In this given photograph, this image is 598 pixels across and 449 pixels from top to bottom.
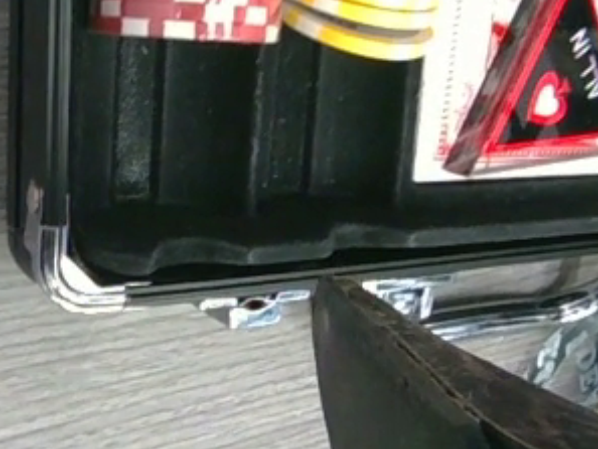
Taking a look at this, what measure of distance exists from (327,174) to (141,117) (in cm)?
5.2

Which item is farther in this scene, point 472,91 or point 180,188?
point 472,91

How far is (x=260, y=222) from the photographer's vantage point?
200mm

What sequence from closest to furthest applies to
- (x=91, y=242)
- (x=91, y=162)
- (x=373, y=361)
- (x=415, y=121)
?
(x=373, y=361)
(x=91, y=242)
(x=91, y=162)
(x=415, y=121)

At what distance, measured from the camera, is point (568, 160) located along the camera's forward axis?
0.848ft

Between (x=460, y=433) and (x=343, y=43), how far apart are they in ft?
0.391

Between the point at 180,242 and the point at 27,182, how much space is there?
0.035m

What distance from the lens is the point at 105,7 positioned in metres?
0.162

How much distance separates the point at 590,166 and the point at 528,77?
0.151 ft

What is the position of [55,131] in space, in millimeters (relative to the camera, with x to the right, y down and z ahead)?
(-46, -18, 161)

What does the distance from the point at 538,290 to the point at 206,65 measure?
15.8 cm

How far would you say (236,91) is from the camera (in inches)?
8.23

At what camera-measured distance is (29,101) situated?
16.8cm

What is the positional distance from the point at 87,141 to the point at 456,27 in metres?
0.097

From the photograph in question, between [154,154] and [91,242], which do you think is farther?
[154,154]

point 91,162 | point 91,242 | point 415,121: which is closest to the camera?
point 91,242

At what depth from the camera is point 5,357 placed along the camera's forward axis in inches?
8.00

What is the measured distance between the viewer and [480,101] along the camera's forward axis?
236mm

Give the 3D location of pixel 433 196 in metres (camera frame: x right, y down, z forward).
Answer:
(0.034, -0.008, 0.234)

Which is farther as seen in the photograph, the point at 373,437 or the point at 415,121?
the point at 415,121

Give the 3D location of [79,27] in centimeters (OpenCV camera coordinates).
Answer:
(-4.4, -3.9, 16.7)

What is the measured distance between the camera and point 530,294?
31.0 centimetres

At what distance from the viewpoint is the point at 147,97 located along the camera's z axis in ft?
0.657
